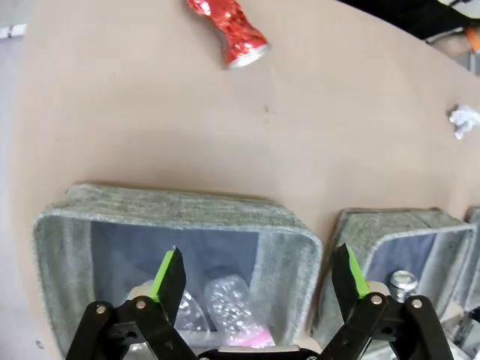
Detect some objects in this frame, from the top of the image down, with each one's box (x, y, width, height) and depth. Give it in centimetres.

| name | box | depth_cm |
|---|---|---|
| crushed red can | [186, 0, 82, 68] | 24.0 |
| crumpled white paper | [449, 104, 31, 36] | 34.8 |
| gray fabric storage bin | [33, 184, 289, 172] | 32.7 |
| gray fabric storage bin | [312, 209, 164, 151] | 41.6 |
| silver can | [388, 270, 30, 33] | 36.8 |
| clear plastic bag | [205, 275, 69, 73] | 34.2 |
| clear plastic bag | [124, 280, 86, 80] | 33.7 |

